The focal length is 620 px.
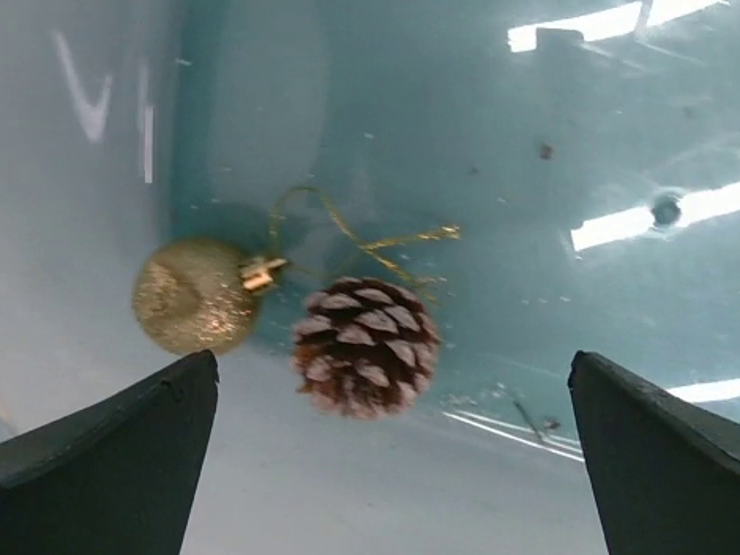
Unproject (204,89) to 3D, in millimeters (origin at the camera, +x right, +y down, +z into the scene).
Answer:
(-48, -55, 183)

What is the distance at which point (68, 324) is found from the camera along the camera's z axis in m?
0.231

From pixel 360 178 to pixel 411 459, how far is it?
11.3cm

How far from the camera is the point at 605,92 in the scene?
166mm

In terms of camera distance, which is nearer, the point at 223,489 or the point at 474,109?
the point at 474,109

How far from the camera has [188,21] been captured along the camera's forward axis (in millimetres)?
175

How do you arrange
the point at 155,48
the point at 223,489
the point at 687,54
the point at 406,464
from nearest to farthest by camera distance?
the point at 687,54, the point at 155,48, the point at 406,464, the point at 223,489

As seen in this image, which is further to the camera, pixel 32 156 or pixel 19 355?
pixel 19 355

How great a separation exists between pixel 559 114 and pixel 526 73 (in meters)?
0.015

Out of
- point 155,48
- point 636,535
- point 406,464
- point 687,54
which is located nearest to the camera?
point 636,535

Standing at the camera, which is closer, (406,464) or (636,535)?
(636,535)

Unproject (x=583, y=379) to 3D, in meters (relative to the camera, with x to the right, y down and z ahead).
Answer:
(0.048, 0.023, 0.137)

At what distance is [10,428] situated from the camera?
10.33 inches

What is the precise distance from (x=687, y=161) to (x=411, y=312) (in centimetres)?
9.0

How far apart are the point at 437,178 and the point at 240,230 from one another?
0.216ft

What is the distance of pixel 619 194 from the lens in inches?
7.00

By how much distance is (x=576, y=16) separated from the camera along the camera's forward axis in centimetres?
15.9

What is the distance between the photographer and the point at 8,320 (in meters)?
0.235

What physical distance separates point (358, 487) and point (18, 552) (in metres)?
0.187

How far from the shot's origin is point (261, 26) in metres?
0.173

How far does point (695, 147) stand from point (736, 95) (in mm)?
16

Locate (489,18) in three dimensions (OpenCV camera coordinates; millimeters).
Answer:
(32, -68, 163)

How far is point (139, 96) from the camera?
187 millimetres
